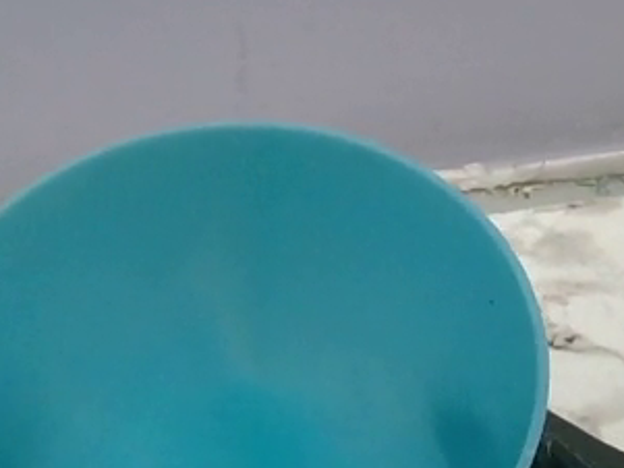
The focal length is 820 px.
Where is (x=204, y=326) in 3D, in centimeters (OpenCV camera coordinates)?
(-2.0, 1.7, 14.5)

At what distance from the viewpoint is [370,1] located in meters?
0.333

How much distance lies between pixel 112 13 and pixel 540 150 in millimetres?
210

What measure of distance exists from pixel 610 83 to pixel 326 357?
0.947 feet

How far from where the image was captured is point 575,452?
10.3cm

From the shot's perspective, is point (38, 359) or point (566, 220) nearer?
point (38, 359)

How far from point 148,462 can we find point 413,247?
0.216ft

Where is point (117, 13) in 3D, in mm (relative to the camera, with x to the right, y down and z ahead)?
(-75, -84, 313)

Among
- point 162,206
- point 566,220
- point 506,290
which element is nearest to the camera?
point 506,290

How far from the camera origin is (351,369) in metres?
0.144

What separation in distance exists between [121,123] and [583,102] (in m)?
0.211

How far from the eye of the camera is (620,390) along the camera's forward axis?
0.969ft

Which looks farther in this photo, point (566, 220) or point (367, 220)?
point (566, 220)

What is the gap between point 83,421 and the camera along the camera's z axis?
13.7 centimetres

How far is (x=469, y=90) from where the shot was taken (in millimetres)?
372

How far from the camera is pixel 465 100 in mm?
375

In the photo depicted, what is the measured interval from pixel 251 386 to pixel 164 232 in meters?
0.036

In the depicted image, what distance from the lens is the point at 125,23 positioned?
31.7 cm

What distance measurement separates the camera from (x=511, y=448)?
11.2 centimetres

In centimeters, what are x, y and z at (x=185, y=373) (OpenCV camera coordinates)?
(-2.4, 2.6, 14.8)

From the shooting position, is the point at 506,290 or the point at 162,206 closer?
the point at 506,290

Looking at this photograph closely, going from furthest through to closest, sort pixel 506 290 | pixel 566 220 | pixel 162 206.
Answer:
pixel 566 220, pixel 162 206, pixel 506 290

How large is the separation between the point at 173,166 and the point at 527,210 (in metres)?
0.263
